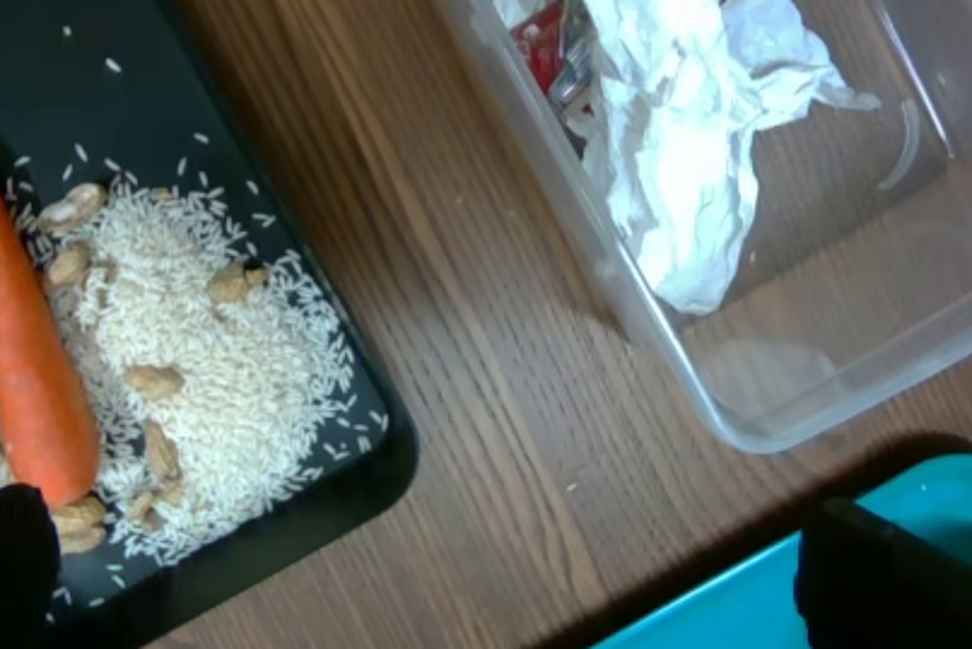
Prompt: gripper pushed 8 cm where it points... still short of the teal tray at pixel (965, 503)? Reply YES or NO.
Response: YES.

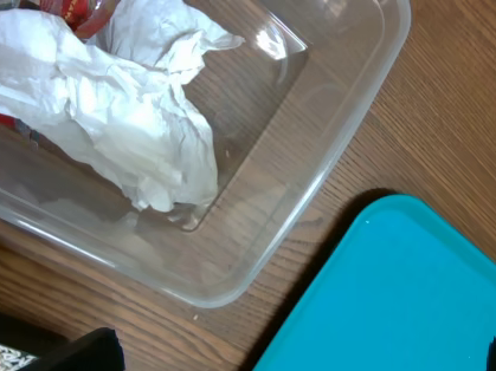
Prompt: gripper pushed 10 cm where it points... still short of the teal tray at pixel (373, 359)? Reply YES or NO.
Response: YES.

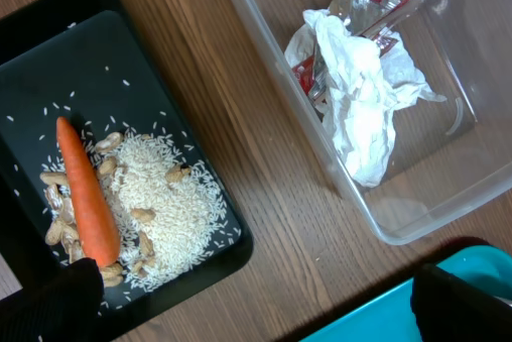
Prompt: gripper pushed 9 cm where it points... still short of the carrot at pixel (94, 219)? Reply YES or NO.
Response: YES.

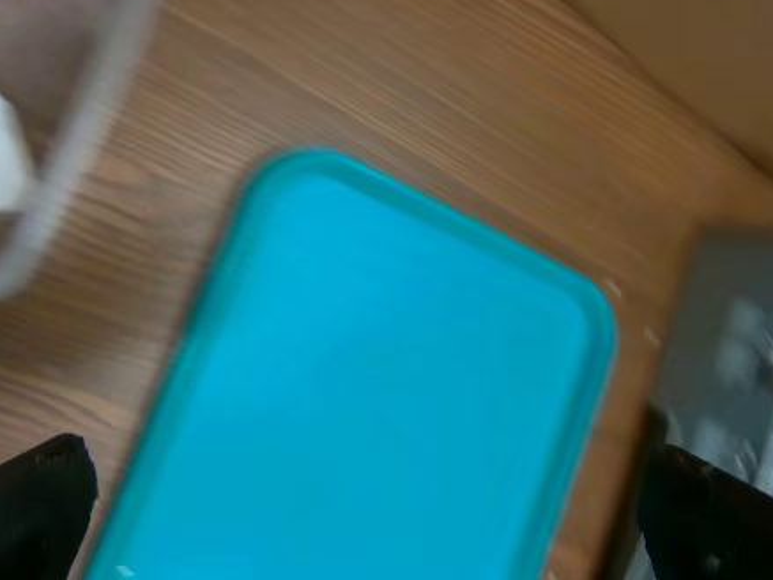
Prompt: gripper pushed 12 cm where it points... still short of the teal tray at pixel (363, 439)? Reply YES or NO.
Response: YES.

